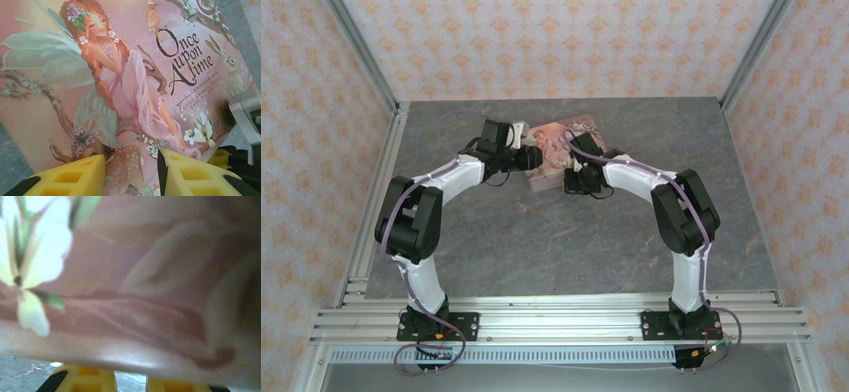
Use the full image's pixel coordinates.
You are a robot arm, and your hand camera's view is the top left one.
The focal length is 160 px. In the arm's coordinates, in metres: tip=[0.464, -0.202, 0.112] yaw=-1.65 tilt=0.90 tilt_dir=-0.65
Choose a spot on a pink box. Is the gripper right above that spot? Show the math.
Pink box: at (122, 81)
Going straight down, the gripper lands at: (121, 156)
Offset right in the picture ≈ -0.001 m
Offset up in the picture ≈ 0.050 m
Picture right, in the arm's axes = (cos(yaw), sin(yaw)) = (cos(-1.65), sin(-1.65)) = (-0.079, -0.997)
Picture up, in the arm's axes = (-sin(yaw), cos(yaw)) = (0.997, -0.079)
Move = offset right × picture right + offset up × picture up = -0.001 × (-0.079, -0.997) + 0.050 × (0.997, -0.079) = (0.050, -0.003) m
Target = tip + move = (0.464, -0.202) + (0.050, -0.003) = (0.514, -0.205) m
Distance to move = √(0.050² + (-0.003)²) = 0.050 m
Lined up (within 0.02 m)? 0.050 ≥ 0.02, so no
